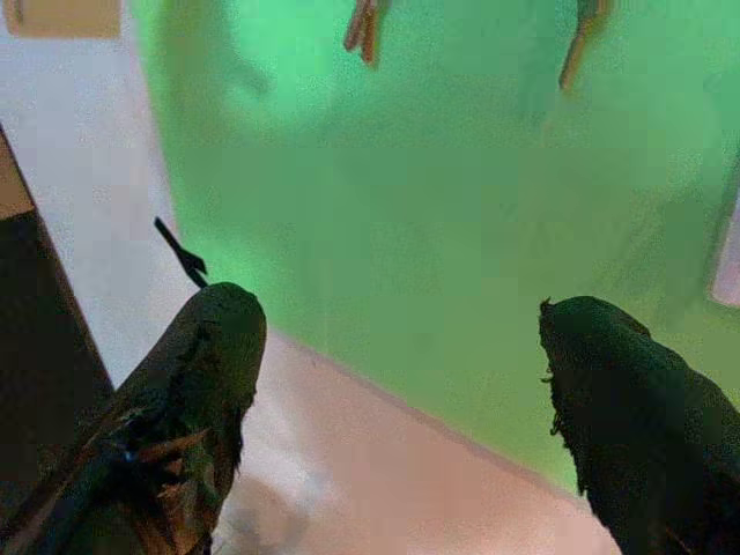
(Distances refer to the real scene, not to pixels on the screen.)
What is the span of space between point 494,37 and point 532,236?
3.35 inches

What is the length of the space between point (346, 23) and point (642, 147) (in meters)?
0.137

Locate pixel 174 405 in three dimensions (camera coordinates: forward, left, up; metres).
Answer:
(0.062, 0.026, -0.018)

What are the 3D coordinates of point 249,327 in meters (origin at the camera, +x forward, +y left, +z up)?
(0.090, 0.024, -0.011)

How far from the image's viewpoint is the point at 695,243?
0.574 feet

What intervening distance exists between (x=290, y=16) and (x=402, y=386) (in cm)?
23.2

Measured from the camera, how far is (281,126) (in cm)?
26.8

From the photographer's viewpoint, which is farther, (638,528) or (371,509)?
(371,509)

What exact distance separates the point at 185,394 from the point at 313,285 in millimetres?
259

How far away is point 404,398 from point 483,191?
0.170 metres

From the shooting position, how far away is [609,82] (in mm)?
164

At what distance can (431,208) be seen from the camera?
0.236m

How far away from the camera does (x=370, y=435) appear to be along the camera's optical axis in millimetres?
375

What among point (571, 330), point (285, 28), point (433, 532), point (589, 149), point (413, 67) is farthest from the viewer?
point (433, 532)

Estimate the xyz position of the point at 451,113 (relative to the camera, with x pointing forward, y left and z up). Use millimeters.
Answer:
(205, -35, 70)

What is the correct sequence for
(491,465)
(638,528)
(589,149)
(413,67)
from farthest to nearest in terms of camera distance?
(491,465), (413,67), (589,149), (638,528)

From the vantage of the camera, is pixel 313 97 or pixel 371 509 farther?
pixel 371 509

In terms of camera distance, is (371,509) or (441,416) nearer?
(441,416)

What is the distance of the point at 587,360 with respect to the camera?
0.259 feet

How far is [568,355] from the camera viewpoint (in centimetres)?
8.4

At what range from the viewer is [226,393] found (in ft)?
0.236

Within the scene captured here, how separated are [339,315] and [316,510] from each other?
0.305 meters

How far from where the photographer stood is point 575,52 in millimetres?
165
